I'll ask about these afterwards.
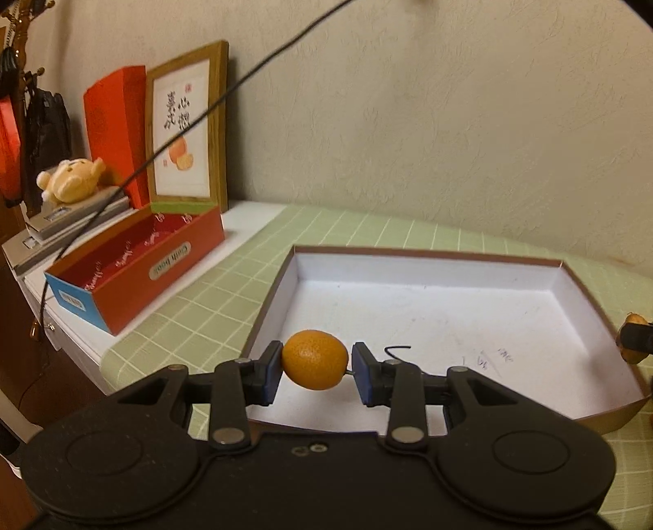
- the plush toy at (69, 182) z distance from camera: 521 millimeters
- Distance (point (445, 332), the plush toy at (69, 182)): 815 millimeters
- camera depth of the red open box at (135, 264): 295 millimeters
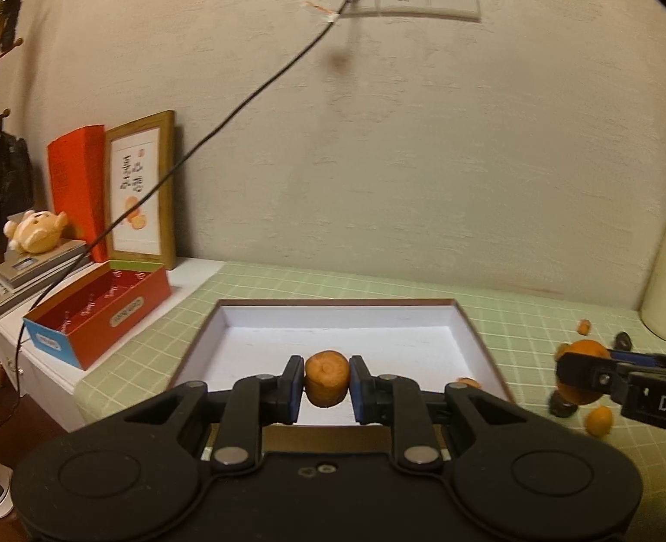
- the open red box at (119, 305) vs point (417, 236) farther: point (417, 236)
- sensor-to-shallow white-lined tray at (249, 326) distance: 440 millimeters
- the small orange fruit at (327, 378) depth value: 132 millimeters
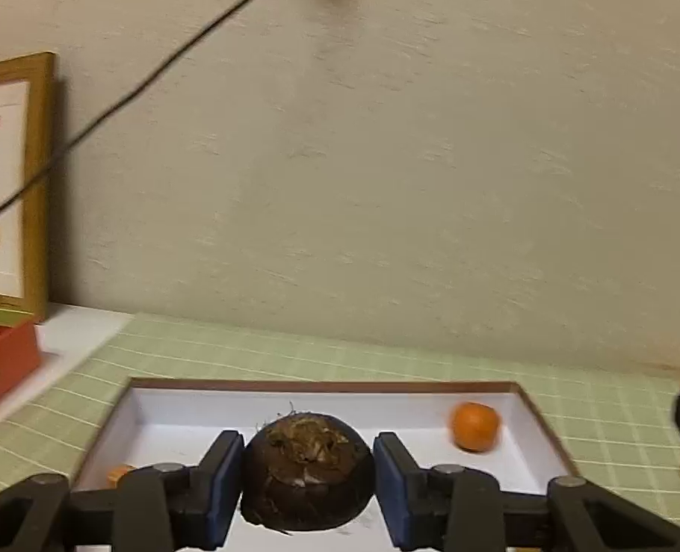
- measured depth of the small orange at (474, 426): 417 millimeters
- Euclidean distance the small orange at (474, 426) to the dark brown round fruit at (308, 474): 315 millimeters
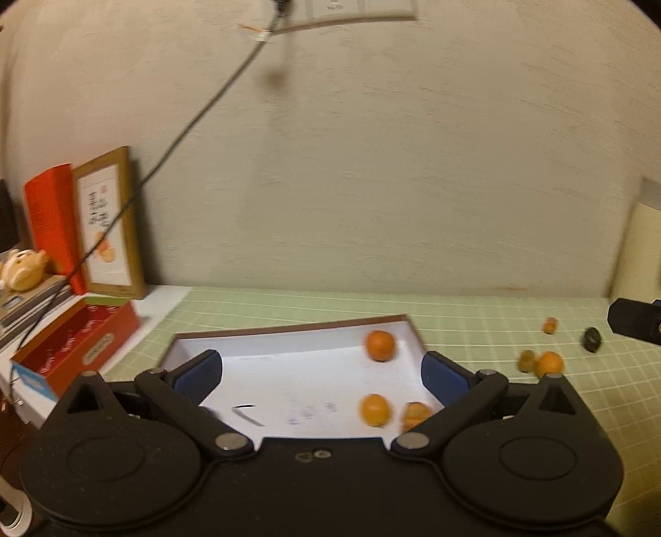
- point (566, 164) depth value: 386 millimeters
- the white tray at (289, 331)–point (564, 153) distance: 546 millimeters
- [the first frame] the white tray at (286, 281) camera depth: 303 millimeters
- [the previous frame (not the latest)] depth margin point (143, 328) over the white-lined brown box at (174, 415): 182 millimeters
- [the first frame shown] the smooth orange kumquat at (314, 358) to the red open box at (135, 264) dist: 261 millimeters
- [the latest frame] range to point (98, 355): 393 millimeters
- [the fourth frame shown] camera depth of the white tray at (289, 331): 407 millimeters
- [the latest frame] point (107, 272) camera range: 629 millimeters
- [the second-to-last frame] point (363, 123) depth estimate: 581 millimeters
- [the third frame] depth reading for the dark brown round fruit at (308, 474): 130 millimeters
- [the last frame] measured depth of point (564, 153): 380 millimeters
